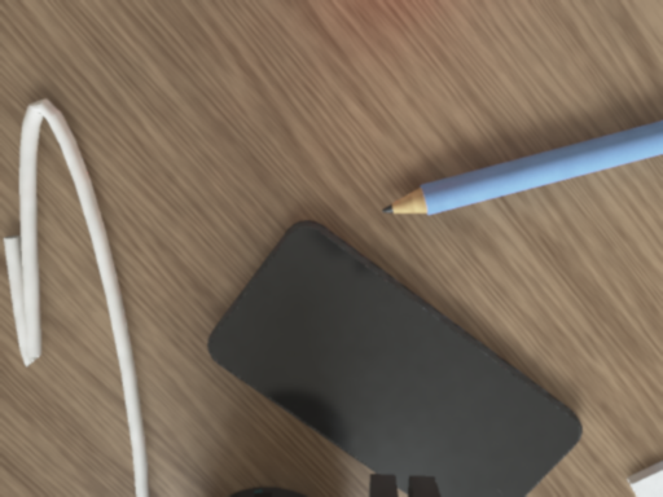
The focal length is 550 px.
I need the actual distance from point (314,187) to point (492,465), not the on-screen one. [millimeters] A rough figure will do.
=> ~144 millimeters
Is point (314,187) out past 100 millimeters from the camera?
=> yes
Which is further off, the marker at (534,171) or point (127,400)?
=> point (127,400)
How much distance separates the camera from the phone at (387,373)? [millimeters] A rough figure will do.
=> ~235 millimeters
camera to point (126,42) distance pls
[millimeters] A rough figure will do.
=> ~216 millimeters
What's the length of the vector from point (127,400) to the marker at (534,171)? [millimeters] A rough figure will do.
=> ~196 millimeters
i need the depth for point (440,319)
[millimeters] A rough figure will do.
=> ~229 millimeters
